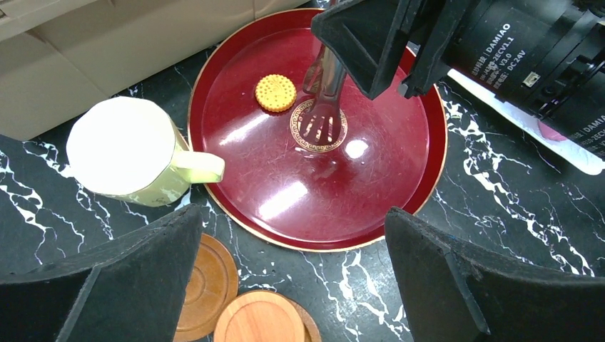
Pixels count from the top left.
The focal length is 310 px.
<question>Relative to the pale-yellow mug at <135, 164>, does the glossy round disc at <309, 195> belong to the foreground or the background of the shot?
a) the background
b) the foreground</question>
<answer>a</answer>
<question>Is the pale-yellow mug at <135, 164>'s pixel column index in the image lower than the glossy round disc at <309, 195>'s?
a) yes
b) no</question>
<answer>a</answer>
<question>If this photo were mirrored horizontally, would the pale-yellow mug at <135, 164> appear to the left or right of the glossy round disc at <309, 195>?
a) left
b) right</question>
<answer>b</answer>
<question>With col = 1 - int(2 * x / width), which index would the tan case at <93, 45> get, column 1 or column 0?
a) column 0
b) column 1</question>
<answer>b</answer>
